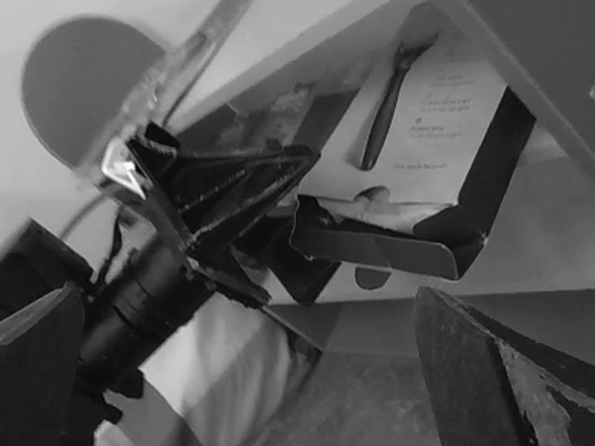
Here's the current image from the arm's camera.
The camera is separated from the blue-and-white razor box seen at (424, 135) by 367 mm.
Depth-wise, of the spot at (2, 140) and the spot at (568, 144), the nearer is the spot at (568, 144).
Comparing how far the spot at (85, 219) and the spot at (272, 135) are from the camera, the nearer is the spot at (272, 135).
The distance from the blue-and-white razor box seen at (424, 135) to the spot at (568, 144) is 80 mm.
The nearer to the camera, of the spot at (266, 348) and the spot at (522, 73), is the spot at (522, 73).
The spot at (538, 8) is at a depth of 312 mm.
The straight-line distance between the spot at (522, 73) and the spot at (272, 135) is 336 mm.
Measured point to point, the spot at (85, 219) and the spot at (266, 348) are 352 mm apart.
